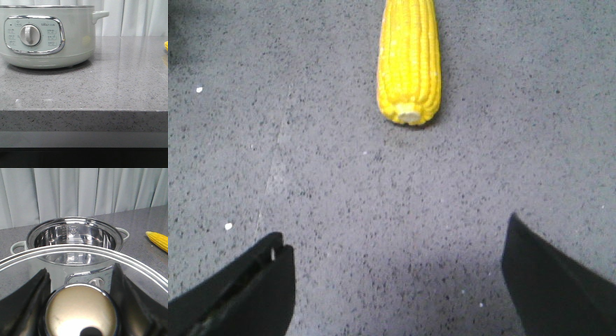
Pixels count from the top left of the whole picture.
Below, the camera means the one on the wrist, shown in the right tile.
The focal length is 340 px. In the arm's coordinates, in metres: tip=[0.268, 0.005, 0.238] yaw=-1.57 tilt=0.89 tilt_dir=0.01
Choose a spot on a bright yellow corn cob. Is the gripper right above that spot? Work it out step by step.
Bright yellow corn cob: pixel (409, 60)
Where the gripper would land: (402, 308)
Error right in the image ≈ 0.011 m
Error up in the image ≈ 0.169 m
Image right, in the arm's axes = (cos(yaw), sin(yaw)) = (cos(-1.57), sin(-1.57)) = (0.001, -1.000)
Image up, in the arm's axes = (-sin(yaw), cos(yaw)) = (1.000, 0.001)
Move = error right · image right + error up · image up = 0.011 · (0.001, -1.000) + 0.169 · (1.000, 0.001) = (0.169, -0.011) m
Goal = tip + move = (0.268, 0.005) + (0.169, -0.011) = (0.437, -0.006) m
Distance to move = √(0.169² + (-0.011)²) = 0.169 m
Lined up (within 0.02 m)? 0.169 ≥ 0.02, so no
